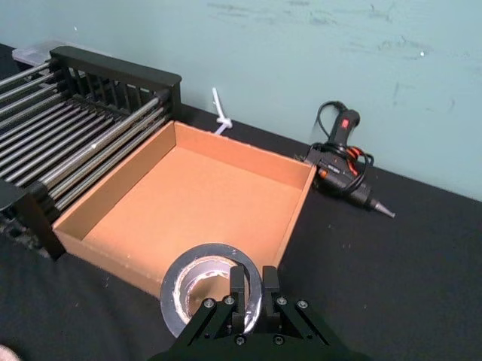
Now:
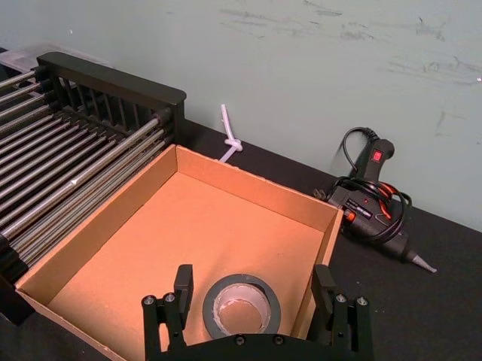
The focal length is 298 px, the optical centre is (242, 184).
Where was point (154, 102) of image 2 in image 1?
[154, 85]
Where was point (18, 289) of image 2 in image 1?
[55, 228]
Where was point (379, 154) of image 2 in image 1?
[346, 122]
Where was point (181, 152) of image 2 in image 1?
[178, 127]
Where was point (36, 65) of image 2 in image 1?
[49, 57]
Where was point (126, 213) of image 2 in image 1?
[134, 178]
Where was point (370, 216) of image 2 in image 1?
[339, 172]
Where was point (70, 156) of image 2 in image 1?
[82, 135]
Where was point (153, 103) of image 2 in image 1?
[153, 86]
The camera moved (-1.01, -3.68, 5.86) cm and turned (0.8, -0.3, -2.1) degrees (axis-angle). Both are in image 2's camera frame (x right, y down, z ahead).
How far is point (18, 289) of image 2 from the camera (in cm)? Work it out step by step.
Match in image 1: (55, 228)
Lens distortion: small
With the camera's turn undone = (55, 228) rotated by (-0.8, 0.3, 2.1) degrees = (55, 225)
Shift in y = 225 - 289 = -64 px
Pixels from centre = 225 - 184 = 41 px
Depth = (focal length * move down - pixels from centre * move ahead) / shift = (298 * (-3.68) - 41 * 5.86) / (-64) = (-1096.64 - 240.26) / (-64) = -1336.9 / (-64) = 20.9 cm
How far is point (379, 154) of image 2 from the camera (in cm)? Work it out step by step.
Match in image 1: (346, 122)
Lens distortion: small
With the camera's turn undone = (346, 122) rotated by (-0.8, 0.3, 2.1) degrees = (350, 130)
Shift in x = 350 - 379 = -29 px
Pixels from centre = 350 - 242 = 108 px
Depth = (focal length * move right - pixels from centre * move ahead) / shift = (298 * (-1.01) - 108 * 5.86) / (-29) = (-300.98 - 632.88) / (-29) = -933.86 / (-29) = 32.2 cm
